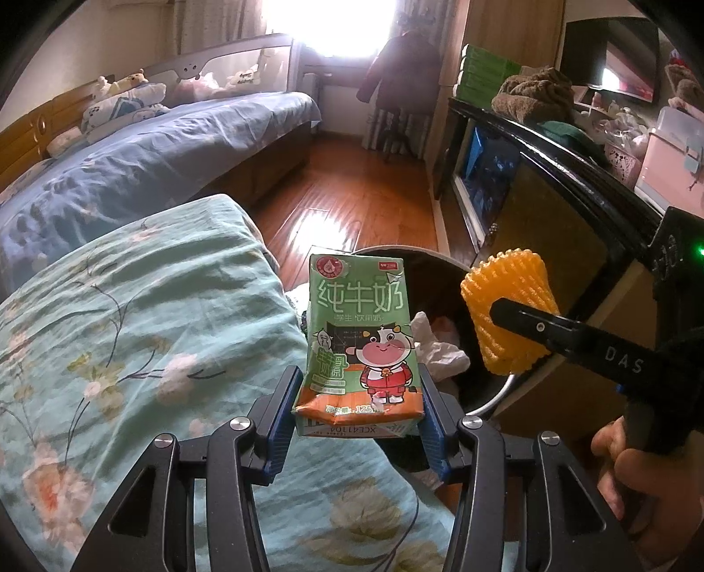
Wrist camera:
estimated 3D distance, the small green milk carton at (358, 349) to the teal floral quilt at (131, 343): 18.3 centimeters.
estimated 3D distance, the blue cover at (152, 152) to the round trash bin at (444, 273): 69.4 centimeters.
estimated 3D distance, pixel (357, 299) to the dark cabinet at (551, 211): 39.1 centimeters.
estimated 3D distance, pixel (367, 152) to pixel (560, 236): 205.5 centimeters.
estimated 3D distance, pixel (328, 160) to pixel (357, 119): 71.1 centimeters.
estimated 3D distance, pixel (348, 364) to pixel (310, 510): 8.8 centimeters.
